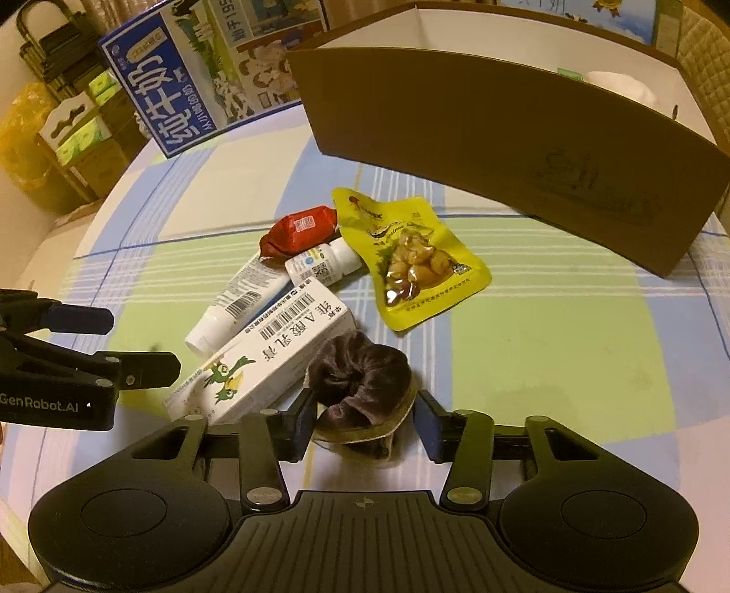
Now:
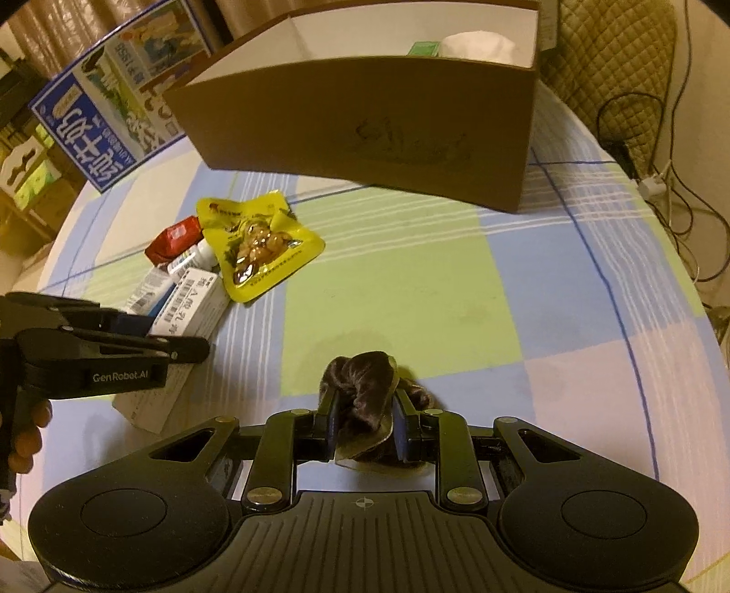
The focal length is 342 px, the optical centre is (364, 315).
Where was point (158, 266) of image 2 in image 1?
[261, 259]
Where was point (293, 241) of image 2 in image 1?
[459, 265]
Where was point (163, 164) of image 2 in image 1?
[250, 138]
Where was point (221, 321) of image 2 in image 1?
hidden
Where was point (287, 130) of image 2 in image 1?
[456, 132]
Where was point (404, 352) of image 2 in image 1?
[584, 415]
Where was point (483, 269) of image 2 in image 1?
[646, 333]
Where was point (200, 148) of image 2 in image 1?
[316, 126]
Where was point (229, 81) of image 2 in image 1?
[400, 56]
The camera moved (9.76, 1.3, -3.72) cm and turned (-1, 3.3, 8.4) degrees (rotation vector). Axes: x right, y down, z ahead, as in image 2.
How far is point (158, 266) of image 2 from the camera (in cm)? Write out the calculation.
Match in image 1: (261, 259)
Lens distortion: too large to triangulate
Depth ≈ 27.9 cm
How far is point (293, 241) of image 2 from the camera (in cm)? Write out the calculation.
Match in image 1: (459, 265)
Lens distortion: small
With the camera's turn undone = (459, 265) rotated by (1, -3.3, -8.4) degrees = (430, 248)
Shift in x = 430 − 293 = 137 px
Pixels from centre = 430 − 364 = 66 px
Depth = (focal length × move right − pixels from centre × move ahead) / shift = (342 × 9.76 − 66 × (-3.72)) / 137 = (3337.92 − (-245.52)) / 137 = 3583.44 / 137 = 26.2 cm
